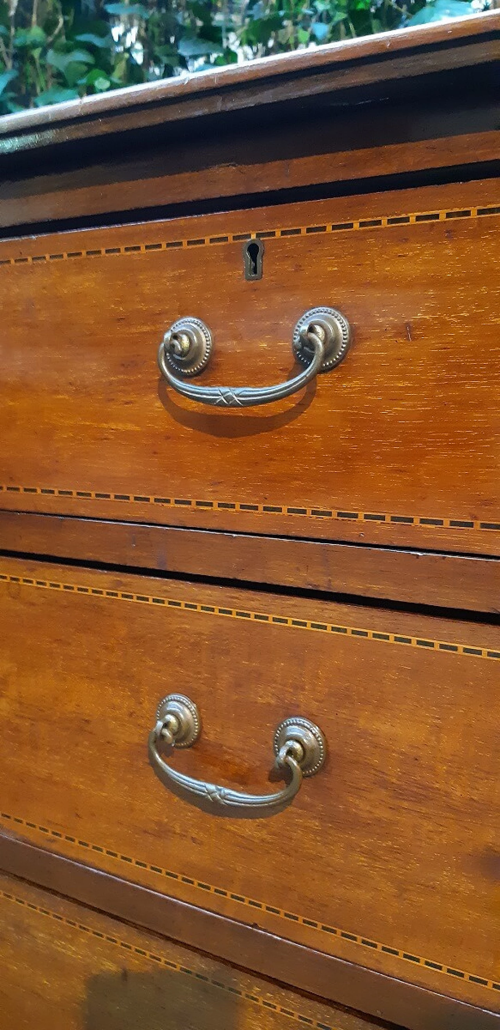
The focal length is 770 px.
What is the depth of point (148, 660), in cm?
54.8
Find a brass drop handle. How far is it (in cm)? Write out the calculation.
Position in the image: (307, 347)
Opposite edges: (161, 370), (348, 345)
Apparent size = √((348 - 161)² + (370 - 345)²) = 189 px
Real size ≈ 11.5 cm
Depth = focal length · real size / apparent size = 770 · 11.5 / 189 = 46.9 cm
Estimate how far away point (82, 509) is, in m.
0.56
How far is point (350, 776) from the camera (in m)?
0.49
